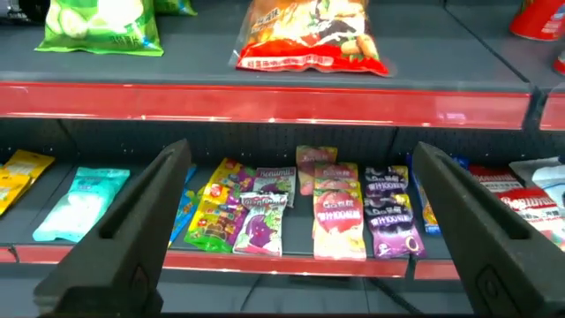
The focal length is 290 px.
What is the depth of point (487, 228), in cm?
8.3
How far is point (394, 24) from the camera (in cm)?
46.0
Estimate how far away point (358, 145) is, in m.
0.778
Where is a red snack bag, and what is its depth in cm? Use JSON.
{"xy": [308, 35], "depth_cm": 32.7}
